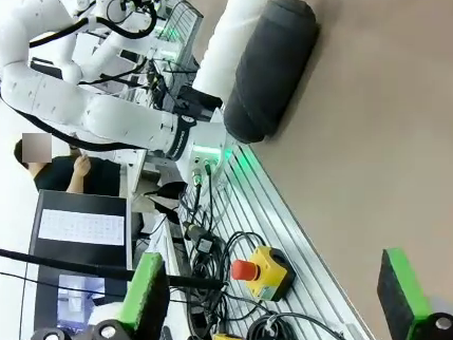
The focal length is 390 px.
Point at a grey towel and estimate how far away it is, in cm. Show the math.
Position in the image: (270, 68)
Edges: (237, 140), (301, 1)
Size in pixels = sqrt((301 - 237)**2 + (140 - 1)**2) = 153 px
Actual size ~ 21.0 cm
Distance = focal length * actual size / size in pixels = 390 * 21.0 / 153 = 53.5 cm
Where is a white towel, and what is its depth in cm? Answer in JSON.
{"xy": [229, 29], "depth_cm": 63.2}
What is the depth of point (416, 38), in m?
0.36
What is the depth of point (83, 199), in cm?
126.5
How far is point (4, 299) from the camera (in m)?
2.60
